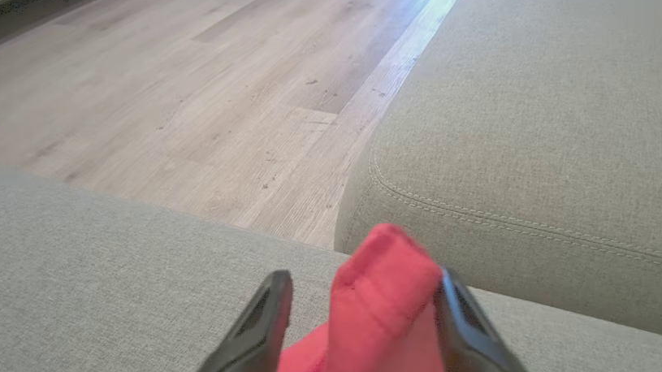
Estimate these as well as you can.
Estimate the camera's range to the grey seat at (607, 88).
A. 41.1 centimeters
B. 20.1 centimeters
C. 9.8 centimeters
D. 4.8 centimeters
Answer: A
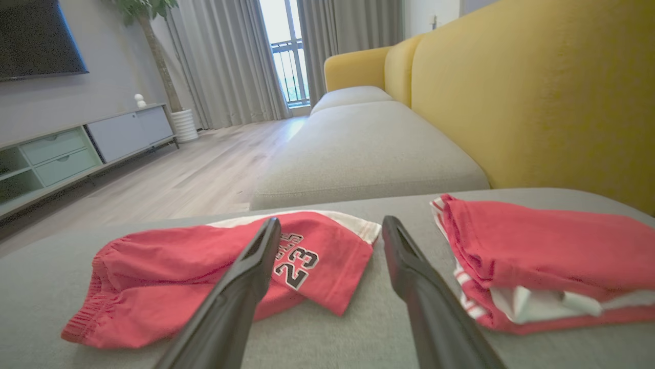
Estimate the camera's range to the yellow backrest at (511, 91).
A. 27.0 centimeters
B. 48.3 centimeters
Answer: B
